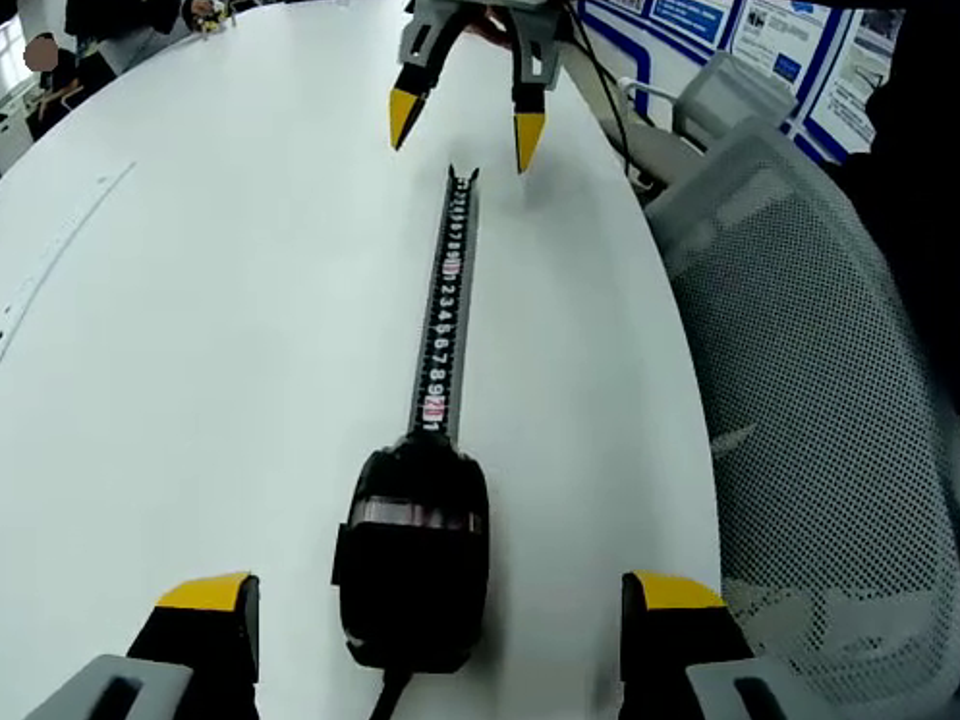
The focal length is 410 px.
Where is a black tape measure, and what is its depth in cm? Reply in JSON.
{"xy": [410, 576], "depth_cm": 10.1}
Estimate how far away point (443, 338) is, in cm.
23.6
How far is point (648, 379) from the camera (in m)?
0.247
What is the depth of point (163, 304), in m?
0.240
